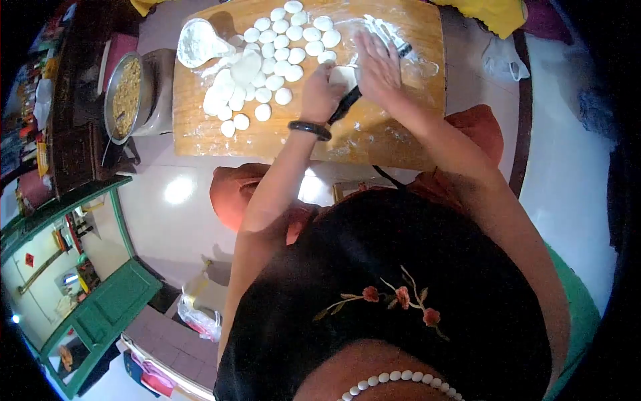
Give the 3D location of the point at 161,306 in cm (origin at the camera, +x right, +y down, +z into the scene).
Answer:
(-122.2, 88.7, 121.7)

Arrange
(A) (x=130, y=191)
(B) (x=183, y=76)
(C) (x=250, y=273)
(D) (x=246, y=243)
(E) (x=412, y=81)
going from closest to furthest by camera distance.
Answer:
(C) (x=250, y=273) → (D) (x=246, y=243) → (E) (x=412, y=81) → (B) (x=183, y=76) → (A) (x=130, y=191)

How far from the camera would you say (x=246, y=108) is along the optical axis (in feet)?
1.43

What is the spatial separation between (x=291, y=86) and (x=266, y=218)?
296mm

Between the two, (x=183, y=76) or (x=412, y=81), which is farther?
(x=183, y=76)

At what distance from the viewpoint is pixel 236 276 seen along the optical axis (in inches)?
9.89

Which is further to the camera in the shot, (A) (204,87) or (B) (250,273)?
(A) (204,87)

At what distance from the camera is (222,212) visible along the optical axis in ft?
1.53

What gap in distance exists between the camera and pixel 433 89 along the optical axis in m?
0.36

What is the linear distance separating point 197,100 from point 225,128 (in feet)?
0.40

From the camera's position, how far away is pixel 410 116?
0.31 meters

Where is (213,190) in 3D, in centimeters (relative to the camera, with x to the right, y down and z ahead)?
(-24.5, -2.3, 49.3)

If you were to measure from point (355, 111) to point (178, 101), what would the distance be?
481 mm

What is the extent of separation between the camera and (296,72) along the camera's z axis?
389 millimetres

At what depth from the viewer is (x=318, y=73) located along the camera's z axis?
329mm

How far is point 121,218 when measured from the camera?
1386 mm

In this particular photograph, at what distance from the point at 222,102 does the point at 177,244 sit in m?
1.43

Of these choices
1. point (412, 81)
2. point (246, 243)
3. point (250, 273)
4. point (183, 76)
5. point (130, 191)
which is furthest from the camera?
point (130, 191)

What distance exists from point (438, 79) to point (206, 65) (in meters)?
0.57

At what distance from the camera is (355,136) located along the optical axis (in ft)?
1.39

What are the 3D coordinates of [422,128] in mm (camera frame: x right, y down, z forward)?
(189, -117, 290)

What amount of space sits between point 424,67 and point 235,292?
1.803ft
